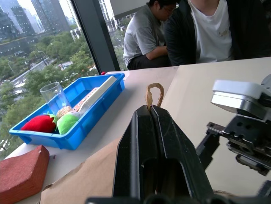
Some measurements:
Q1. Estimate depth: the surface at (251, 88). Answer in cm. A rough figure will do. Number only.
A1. 14

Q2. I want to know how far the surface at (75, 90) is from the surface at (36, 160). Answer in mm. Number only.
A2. 371

